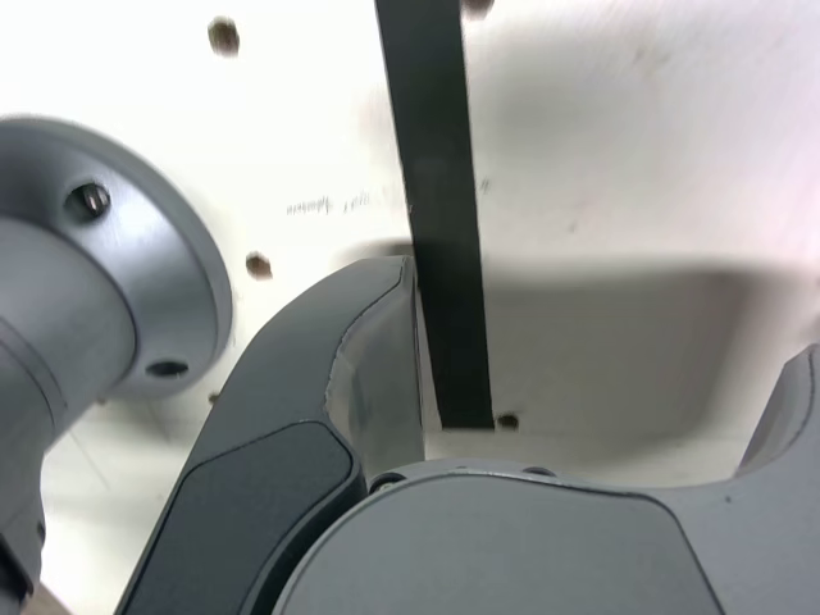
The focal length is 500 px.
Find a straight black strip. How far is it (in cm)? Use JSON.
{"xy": [423, 50], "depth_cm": 12.2}
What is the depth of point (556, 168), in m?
0.13
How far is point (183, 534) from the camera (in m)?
0.06
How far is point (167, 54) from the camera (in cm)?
13.2
